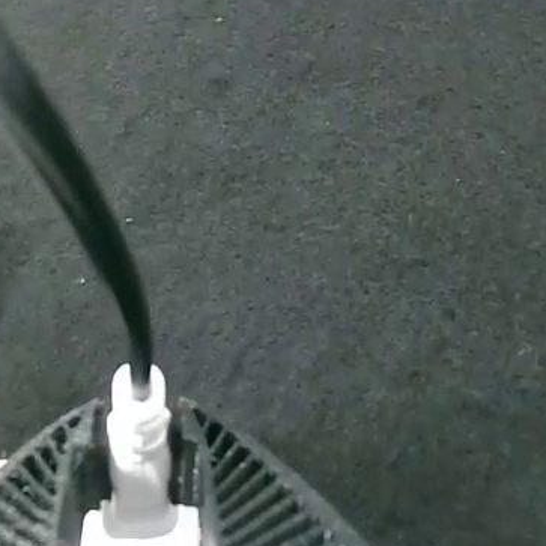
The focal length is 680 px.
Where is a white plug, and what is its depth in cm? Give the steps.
Position in the image: (142, 458)
Opposite edges: (109, 451), (169, 451)
Span in pixels = 169 - 109 = 60 px
Real span ≈ 1.1 cm
Distance = focal length · real span / span in pixels = 680 · 1.1 / 60 = 12.5 cm
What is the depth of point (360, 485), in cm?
15.5
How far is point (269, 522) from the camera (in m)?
0.098
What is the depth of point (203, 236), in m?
0.194
